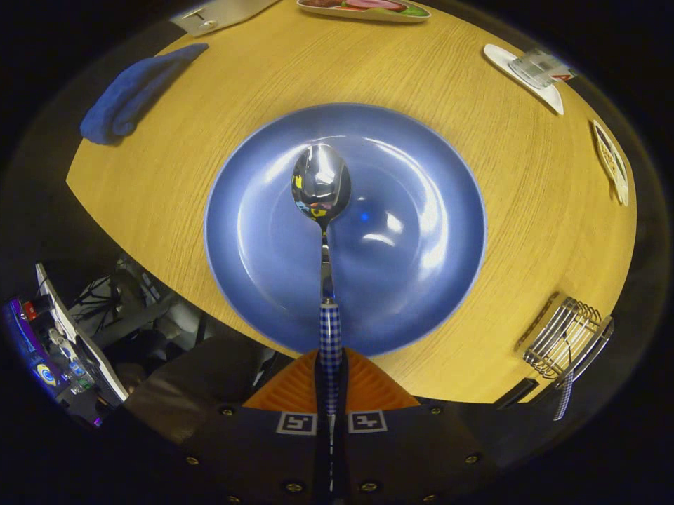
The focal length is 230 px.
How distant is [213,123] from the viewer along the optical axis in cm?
15.8

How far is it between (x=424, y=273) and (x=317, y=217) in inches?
3.65

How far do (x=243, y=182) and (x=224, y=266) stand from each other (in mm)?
72

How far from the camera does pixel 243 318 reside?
5.96 inches

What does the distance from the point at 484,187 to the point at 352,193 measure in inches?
4.50

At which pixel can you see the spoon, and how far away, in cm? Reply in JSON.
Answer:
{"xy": [322, 210], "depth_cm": 14.8}

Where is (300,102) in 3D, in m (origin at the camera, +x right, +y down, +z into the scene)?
(-0.030, -0.146, 0.153)

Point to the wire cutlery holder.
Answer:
(565, 339)

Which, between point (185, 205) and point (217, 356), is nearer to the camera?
point (185, 205)

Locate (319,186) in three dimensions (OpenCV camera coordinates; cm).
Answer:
(-1.1, -4.9, 14.3)

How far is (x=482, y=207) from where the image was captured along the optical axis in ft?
0.44

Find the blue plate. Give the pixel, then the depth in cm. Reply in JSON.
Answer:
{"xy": [426, 280], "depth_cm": 16.6}

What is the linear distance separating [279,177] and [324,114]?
6.2cm

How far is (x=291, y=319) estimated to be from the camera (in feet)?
0.56

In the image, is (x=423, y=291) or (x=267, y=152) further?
(x=423, y=291)

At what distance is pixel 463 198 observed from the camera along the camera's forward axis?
145mm

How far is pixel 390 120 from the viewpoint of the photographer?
0.439 ft

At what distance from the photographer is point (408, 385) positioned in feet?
0.65

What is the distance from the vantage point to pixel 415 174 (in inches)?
6.04

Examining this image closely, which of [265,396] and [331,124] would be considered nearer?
[265,396]
